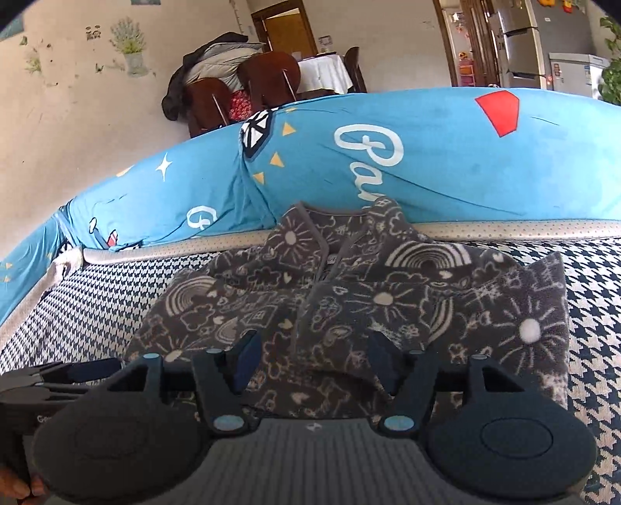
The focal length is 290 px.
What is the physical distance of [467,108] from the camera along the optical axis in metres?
0.271

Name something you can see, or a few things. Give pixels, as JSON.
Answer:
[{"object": "steel fridge", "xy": [521, 43]}]

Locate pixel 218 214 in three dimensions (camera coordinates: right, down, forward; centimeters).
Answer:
(-15.1, -8.8, 44.0)

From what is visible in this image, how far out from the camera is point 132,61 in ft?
3.745

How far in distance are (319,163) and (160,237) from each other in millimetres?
360

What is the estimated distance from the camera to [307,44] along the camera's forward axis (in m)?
3.145

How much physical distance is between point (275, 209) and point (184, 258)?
189mm

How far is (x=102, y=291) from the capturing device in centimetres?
46.3

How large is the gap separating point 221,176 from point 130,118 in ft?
4.608

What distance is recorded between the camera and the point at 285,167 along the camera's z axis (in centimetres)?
37.8

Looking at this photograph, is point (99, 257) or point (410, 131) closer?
point (410, 131)

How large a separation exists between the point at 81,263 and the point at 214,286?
0.562m

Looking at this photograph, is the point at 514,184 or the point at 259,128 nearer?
the point at 514,184

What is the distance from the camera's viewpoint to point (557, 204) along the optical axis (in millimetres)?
261

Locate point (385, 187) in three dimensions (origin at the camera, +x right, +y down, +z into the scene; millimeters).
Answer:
(91, -102, 345)

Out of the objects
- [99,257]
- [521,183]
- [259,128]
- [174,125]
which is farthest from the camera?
[174,125]

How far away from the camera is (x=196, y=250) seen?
45.5 cm

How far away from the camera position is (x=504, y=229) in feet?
0.922
